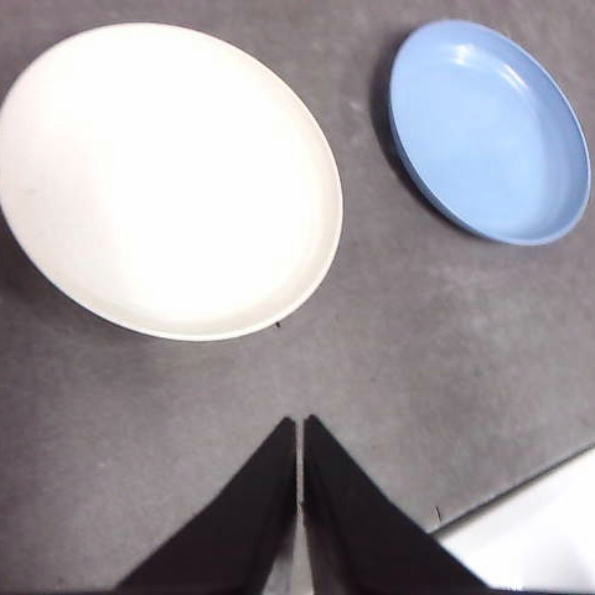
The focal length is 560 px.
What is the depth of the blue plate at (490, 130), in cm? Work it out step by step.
Physical size ≈ 20.3 cm
Edges: (414, 30), (558, 238)
Size in pixels = √((558 - 414)² + (238 - 30)²) = 253 px
Distance = focal length × physical size / size in pixels = 560 × 20.3 / 253 = 44.9 cm
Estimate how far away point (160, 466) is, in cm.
30.3
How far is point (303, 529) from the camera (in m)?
0.32
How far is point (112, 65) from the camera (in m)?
0.34
